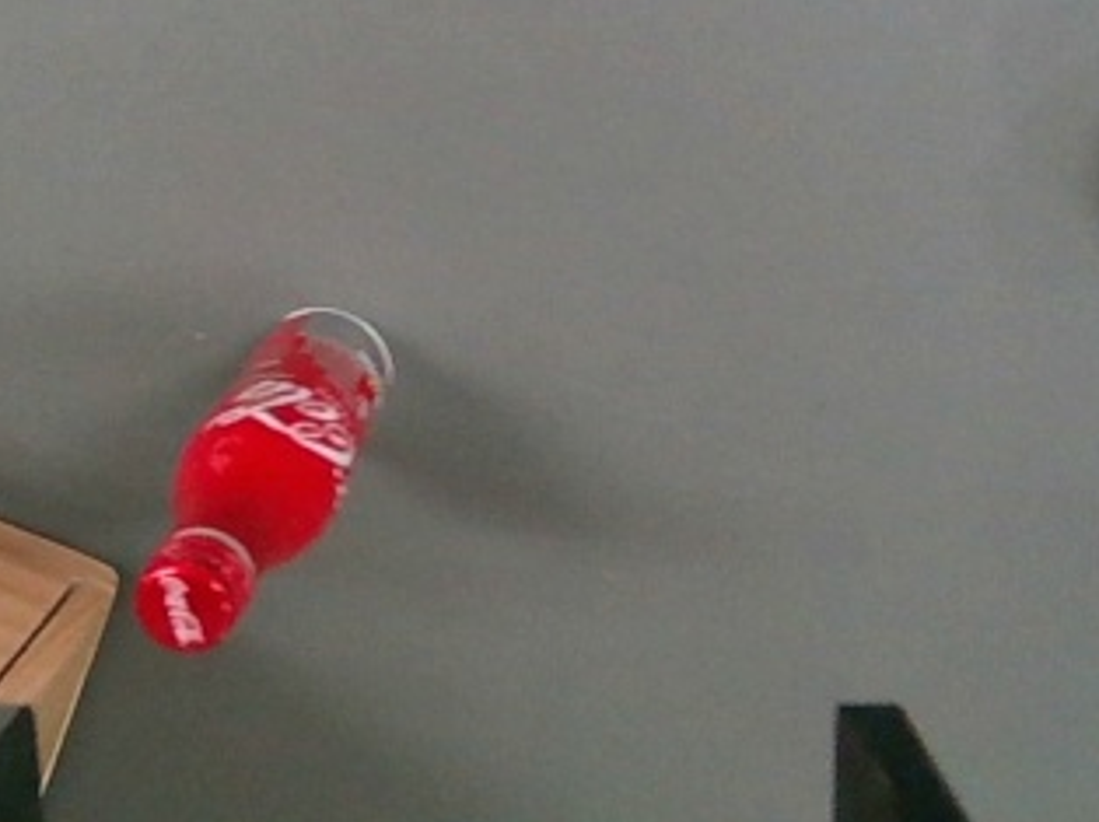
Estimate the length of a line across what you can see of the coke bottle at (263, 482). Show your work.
Real size ≈ 5.1 cm
Endpoints: (187, 444), (331, 516)
Size in the image = √((331 - 187)² + (516 - 444)²) = 161 px
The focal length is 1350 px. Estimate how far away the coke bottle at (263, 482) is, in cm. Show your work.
Depth = focal length · real size / size in the image = 1350 · 5.1 / 161 = 42.8 cm
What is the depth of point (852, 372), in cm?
52.3
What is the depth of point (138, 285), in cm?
52.9
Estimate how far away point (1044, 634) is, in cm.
54.9
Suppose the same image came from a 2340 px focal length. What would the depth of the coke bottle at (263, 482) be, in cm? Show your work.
Depth = focal length · real size / size in the image = 2340 · 5.1 / 161 = 74.1 cm
